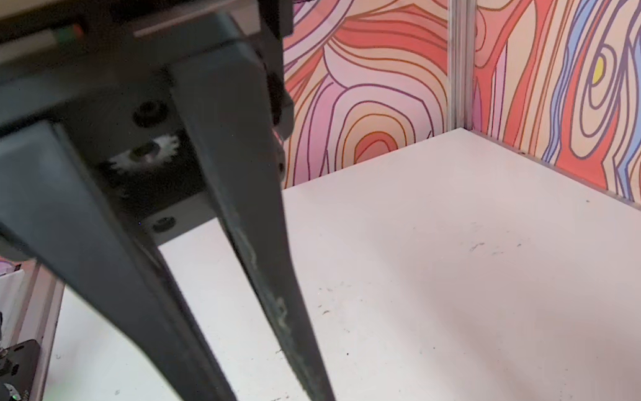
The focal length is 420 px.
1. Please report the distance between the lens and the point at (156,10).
10.7 centimetres.
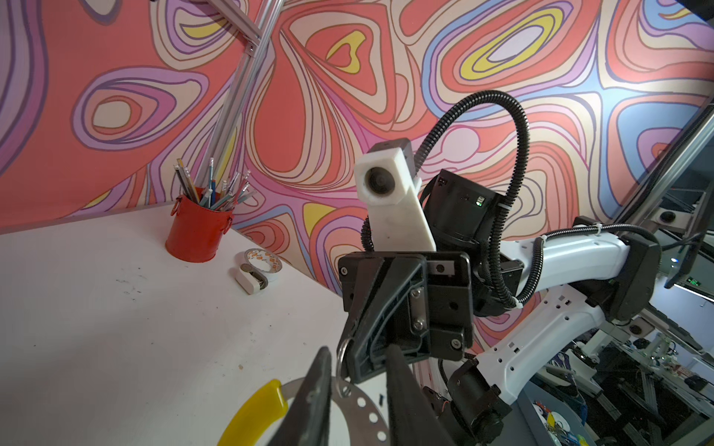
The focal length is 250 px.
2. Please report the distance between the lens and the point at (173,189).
66.2 centimetres.
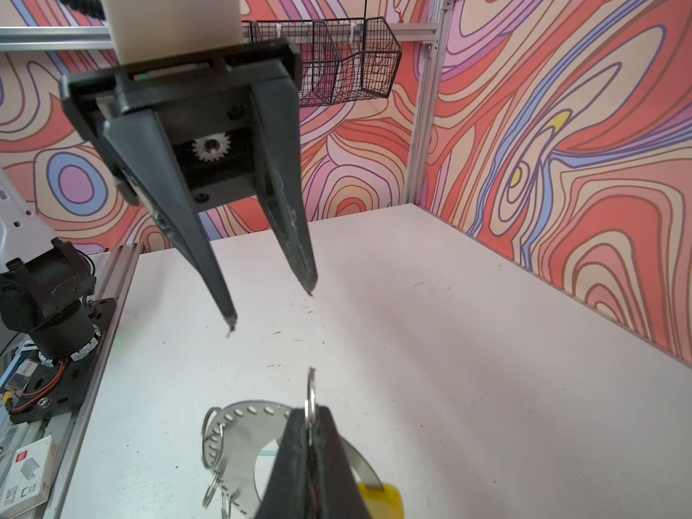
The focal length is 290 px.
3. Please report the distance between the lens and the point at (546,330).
46.7 centimetres.
